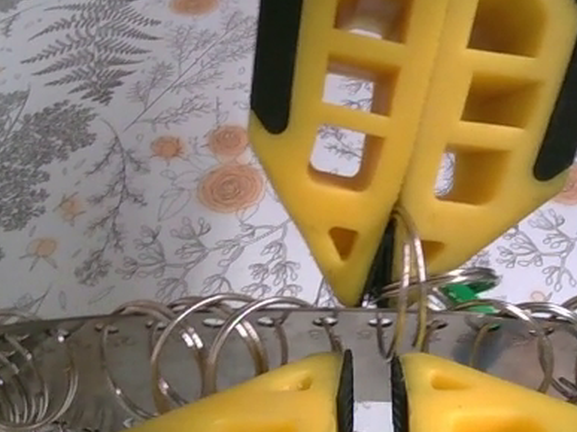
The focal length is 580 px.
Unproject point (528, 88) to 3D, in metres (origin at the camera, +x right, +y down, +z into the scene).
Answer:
(0.037, -0.020, 0.084)

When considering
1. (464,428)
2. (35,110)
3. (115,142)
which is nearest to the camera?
(464,428)

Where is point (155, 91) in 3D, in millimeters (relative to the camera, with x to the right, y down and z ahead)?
(-92, -88, 415)

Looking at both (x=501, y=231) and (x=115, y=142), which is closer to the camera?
(x=501, y=231)

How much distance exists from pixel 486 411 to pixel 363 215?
35mm

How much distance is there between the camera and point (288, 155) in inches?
3.56

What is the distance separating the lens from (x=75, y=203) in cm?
35.3

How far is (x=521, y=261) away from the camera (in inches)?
12.00

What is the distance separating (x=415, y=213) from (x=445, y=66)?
25 mm

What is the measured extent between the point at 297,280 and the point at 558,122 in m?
0.23

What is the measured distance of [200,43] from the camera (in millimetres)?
449

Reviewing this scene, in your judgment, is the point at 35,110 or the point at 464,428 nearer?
the point at 464,428

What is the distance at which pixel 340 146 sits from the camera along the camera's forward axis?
36.8 cm

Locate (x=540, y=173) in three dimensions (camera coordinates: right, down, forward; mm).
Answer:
(40, -7, 88)

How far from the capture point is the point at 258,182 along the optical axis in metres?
0.35

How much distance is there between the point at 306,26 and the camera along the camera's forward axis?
0.08 meters

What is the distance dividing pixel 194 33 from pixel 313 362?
0.41m

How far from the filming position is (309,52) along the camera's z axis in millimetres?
83

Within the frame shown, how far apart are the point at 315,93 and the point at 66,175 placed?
313 millimetres

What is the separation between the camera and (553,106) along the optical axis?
0.08 meters

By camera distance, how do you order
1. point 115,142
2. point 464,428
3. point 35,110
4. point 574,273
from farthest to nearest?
point 35,110 → point 115,142 → point 574,273 → point 464,428

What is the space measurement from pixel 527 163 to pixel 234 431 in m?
0.06

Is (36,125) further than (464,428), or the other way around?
(36,125)
